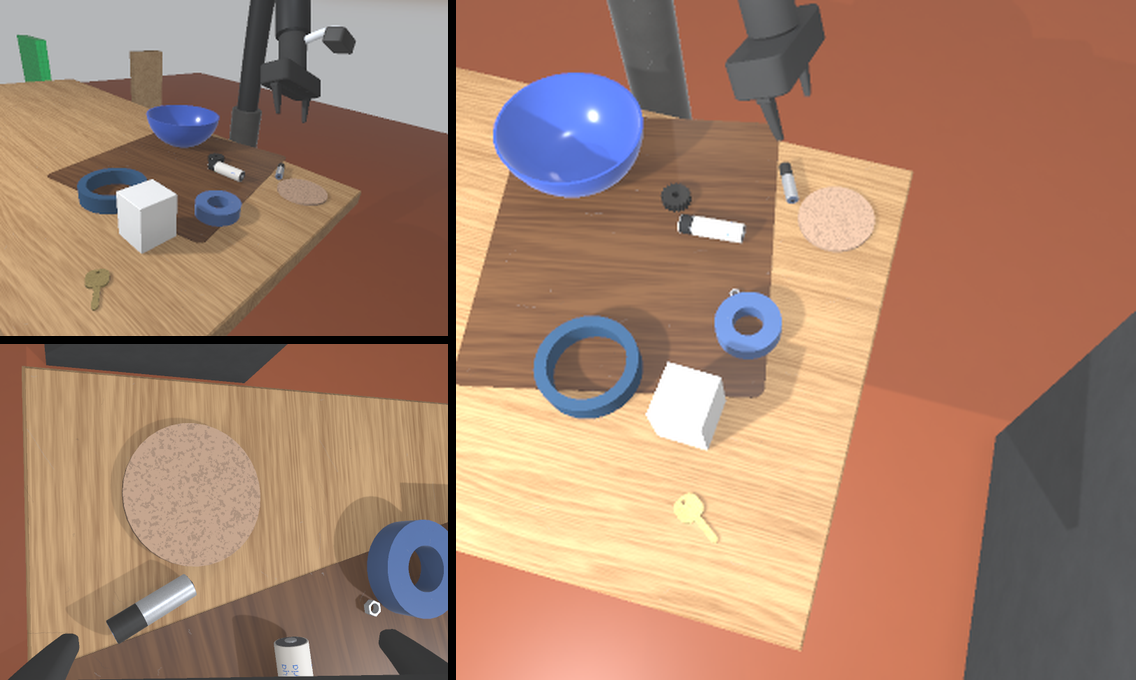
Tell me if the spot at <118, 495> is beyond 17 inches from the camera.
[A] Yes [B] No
B

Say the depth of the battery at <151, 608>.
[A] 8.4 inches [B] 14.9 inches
A

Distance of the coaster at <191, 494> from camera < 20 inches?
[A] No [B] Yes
B

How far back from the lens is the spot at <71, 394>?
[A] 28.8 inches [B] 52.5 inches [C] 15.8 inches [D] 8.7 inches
D

